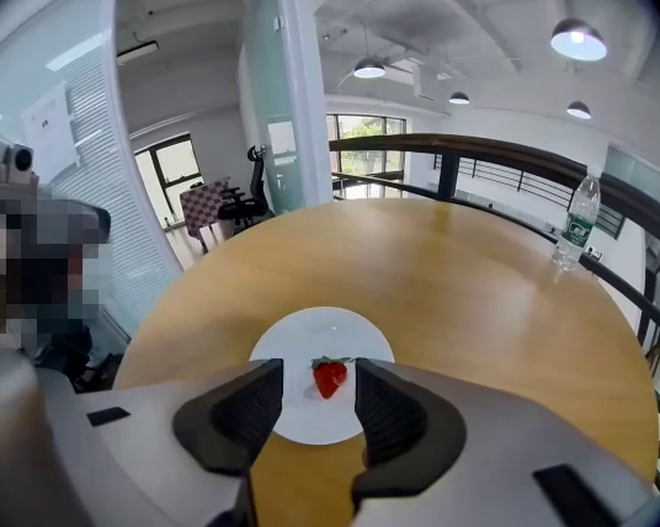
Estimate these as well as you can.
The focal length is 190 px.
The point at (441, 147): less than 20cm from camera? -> No.
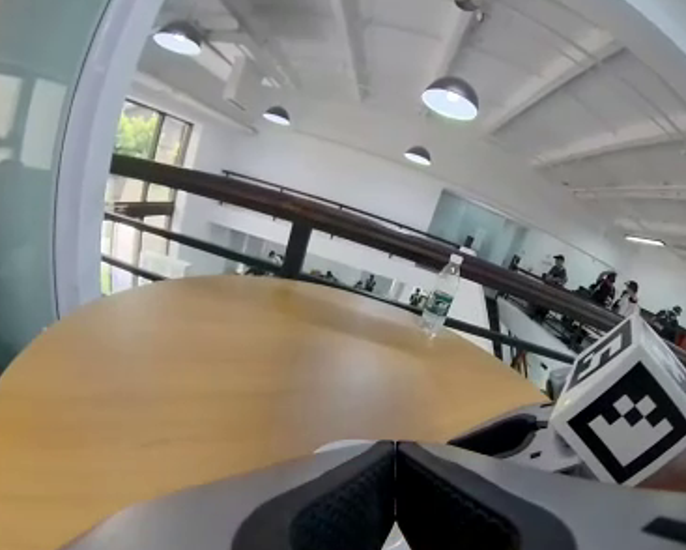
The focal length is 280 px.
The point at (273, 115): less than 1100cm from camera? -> Yes.
